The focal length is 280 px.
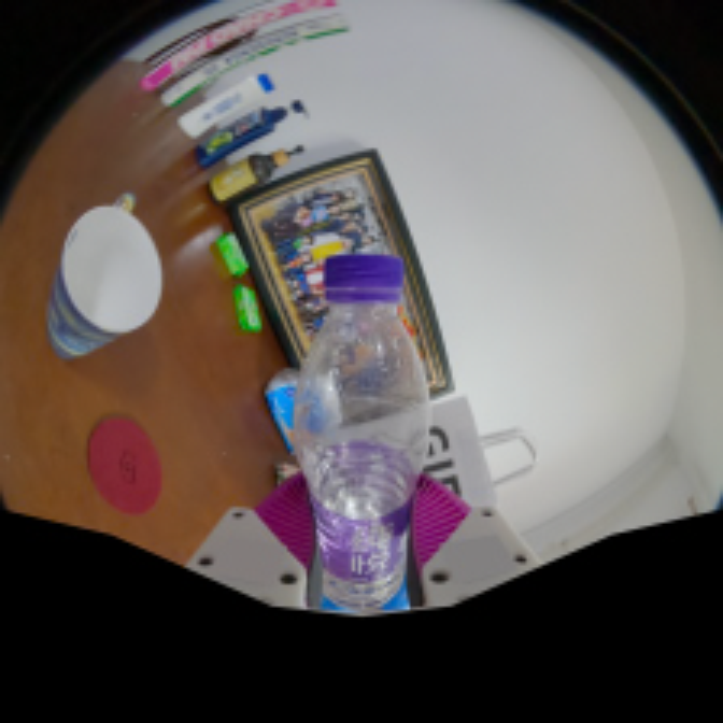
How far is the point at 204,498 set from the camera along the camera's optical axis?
0.253 meters

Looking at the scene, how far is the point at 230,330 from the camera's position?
1.396ft

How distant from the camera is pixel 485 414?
0.795 metres

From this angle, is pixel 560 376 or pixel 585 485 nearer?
pixel 560 376

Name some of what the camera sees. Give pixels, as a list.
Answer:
- white cup (101, 279)
- purple label (363, 540)
- purple cap (369, 282)
- clear plastic water bottle (356, 421)
- brown wooden table (82, 324)

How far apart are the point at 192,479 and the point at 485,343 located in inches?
28.17

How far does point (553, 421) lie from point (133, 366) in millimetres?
1107

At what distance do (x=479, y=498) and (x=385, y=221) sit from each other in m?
0.582

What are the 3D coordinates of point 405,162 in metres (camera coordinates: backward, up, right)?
(-0.536, 0.461, 0.098)

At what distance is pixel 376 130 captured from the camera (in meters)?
0.500

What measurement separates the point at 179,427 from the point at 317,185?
1.700 ft

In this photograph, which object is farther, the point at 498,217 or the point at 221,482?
the point at 498,217

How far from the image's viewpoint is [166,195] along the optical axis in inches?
11.37

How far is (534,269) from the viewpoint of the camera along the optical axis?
627mm

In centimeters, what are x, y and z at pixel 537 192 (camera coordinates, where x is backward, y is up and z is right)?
(-54.0, 45.1, 46.7)

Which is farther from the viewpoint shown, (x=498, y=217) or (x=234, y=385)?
(x=498, y=217)

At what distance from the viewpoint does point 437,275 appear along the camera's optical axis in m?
0.644

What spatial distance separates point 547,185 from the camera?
1.731 feet
